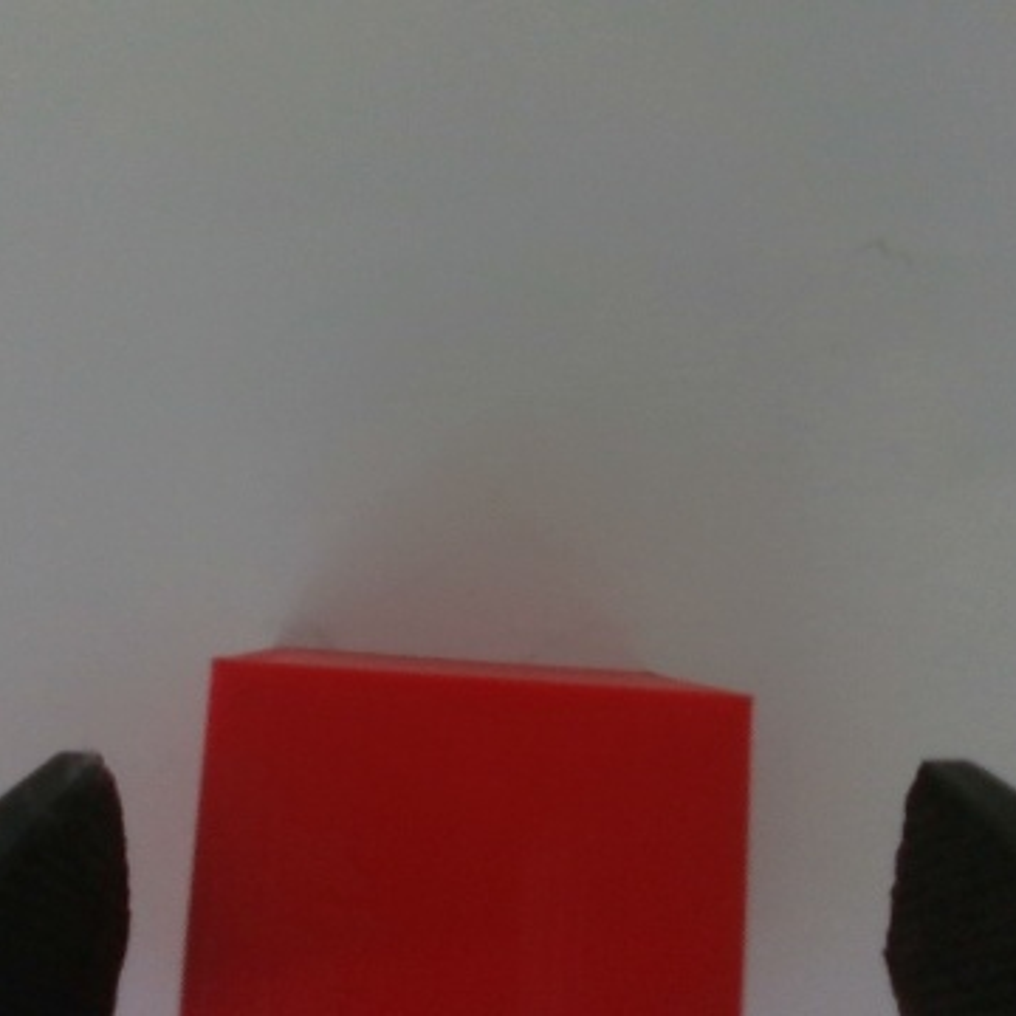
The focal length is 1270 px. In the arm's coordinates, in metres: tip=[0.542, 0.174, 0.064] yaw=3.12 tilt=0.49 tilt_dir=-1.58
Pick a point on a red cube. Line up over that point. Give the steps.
Red cube: pixel (472, 859)
Going straight down, the gripper lands at: (514, 845)
Gap right in the picture ≈ -0.004 m
Gap up in the picture ≈ -0.001 m
Picture right, in the arm's axes = (cos(yaw), sin(yaw)) = (cos(3.12), sin(3.12)) = (-1.000, 0.022)
Picture up, in the arm's axes = (-sin(yaw), cos(yaw)) = (-0.022, -1.000)
Move = gap right × picture right + gap up × picture up = -0.004 × (-1.000, 0.022) + (-0.001) × (-0.022, -1.000) = (0.004, 0.001) m
Target = tip + move = (0.542, 0.174) + (0.004, 0.001) = (0.546, 0.175) m
Distance to move = √(0.004² + 0.001²) = 0.004 m
Lined up before the move (within 0.02 m)? 0.004 < 0.02, so yes
